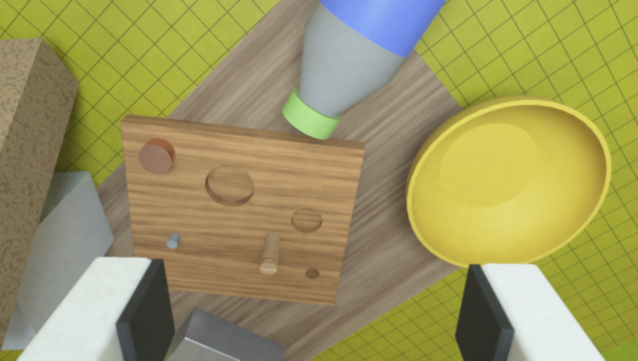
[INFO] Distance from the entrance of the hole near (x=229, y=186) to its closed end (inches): 0.3
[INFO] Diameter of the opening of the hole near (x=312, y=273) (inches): 0.4
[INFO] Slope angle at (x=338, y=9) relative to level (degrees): 42
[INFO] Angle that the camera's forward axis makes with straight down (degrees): 30
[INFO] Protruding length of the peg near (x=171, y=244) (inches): 0.3
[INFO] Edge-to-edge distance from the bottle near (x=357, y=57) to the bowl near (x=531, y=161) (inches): 1.6
